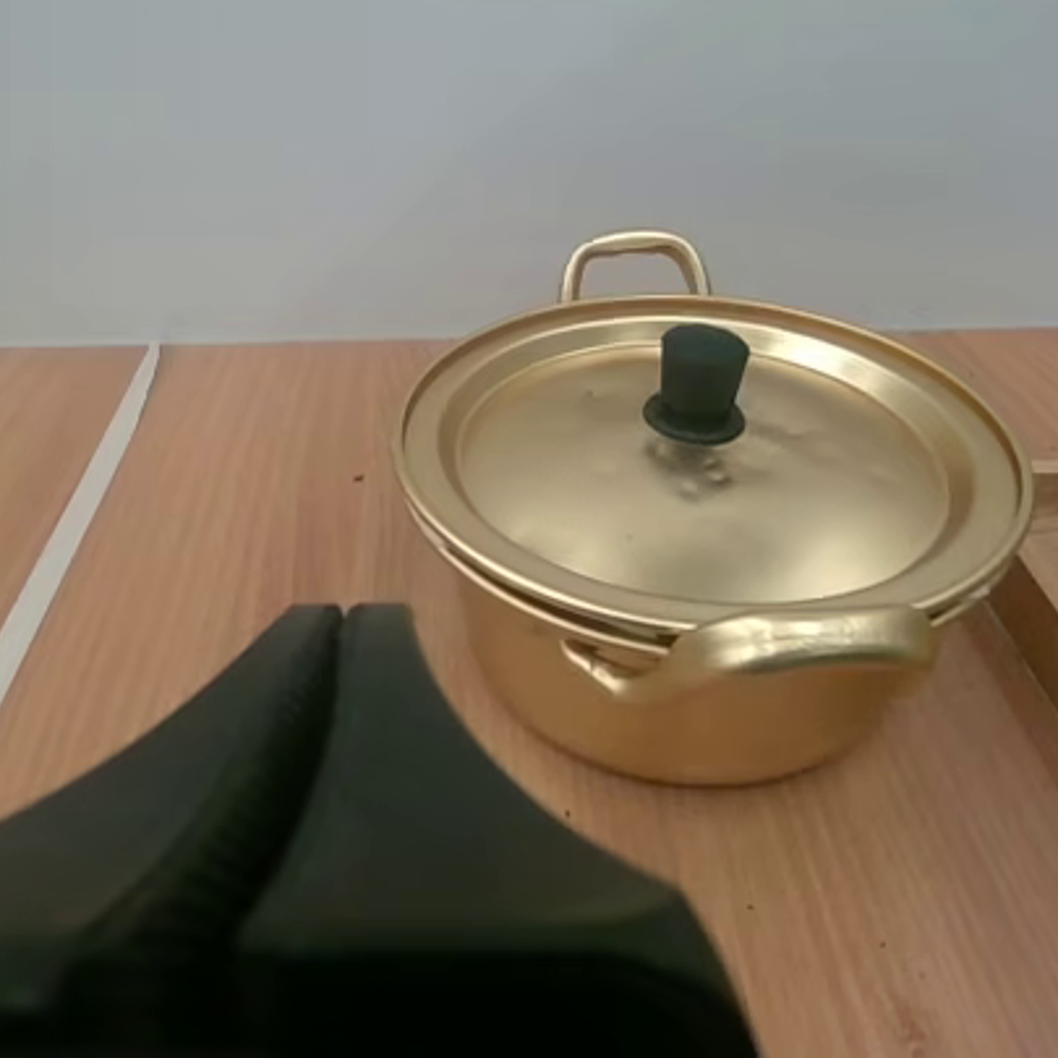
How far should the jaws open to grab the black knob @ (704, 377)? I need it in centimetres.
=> 2.1 centimetres.
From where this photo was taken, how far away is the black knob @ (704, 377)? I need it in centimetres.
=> 27.2 centimetres.
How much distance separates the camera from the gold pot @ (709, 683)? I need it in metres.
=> 0.207 metres.
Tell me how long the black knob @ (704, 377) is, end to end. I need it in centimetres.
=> 3.2 centimetres.
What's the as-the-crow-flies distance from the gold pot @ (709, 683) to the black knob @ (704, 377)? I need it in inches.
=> 3.7 inches.
